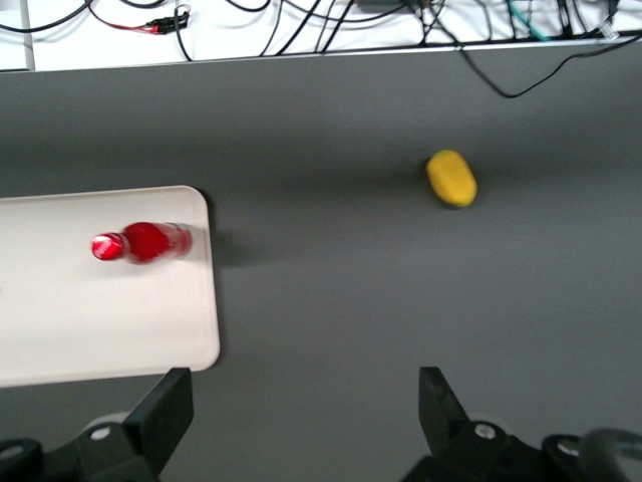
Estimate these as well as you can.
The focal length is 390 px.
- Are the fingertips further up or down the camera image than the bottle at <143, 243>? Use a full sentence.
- In the camera image, the fingertips appear further down.
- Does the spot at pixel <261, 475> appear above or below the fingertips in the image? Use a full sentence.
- The spot at pixel <261, 475> appears below the fingertips in the image.
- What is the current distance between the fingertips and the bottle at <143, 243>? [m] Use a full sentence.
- The straight-line distance between the gripper tips and the bottle at <143, 243> is 0.335 meters.
